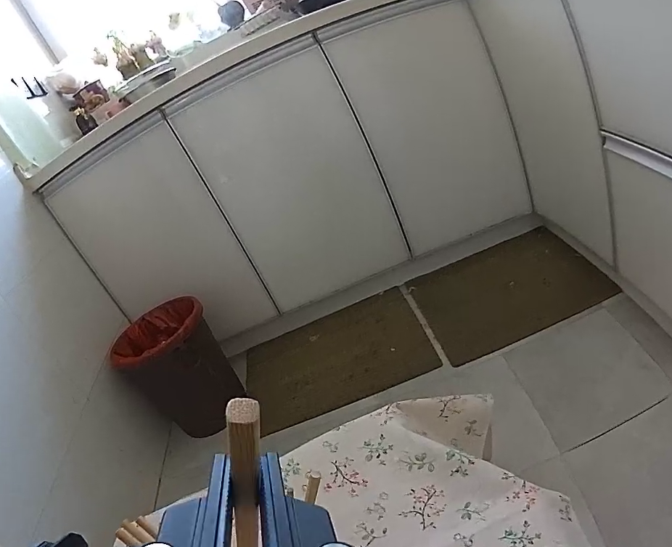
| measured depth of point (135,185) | 103 cm. |
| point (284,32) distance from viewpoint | 92 cm. |
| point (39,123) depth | 109 cm. |
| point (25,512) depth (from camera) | 53 cm. |
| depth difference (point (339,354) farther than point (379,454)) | 63 cm. |
